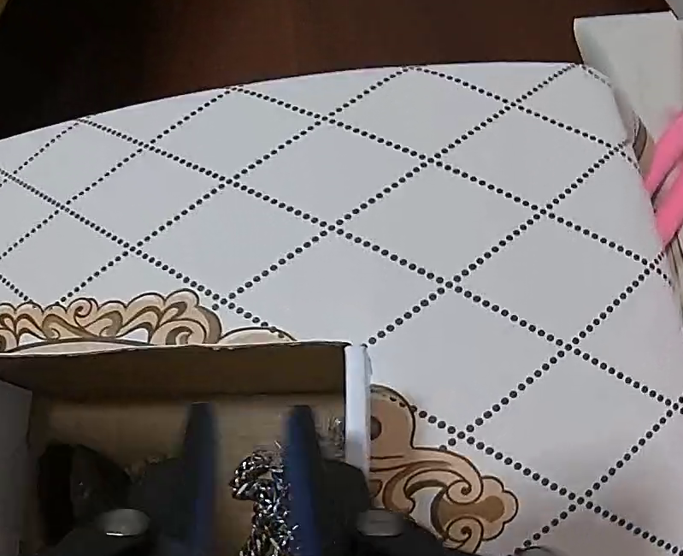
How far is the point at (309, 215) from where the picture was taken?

259 millimetres

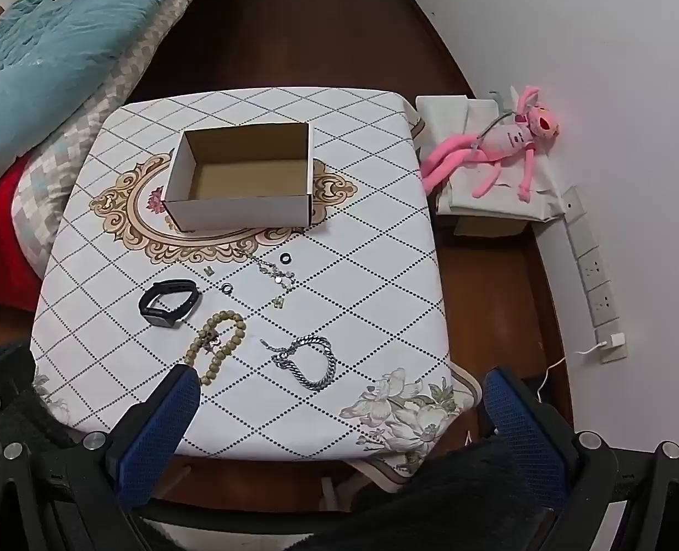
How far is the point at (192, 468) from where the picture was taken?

661 millimetres

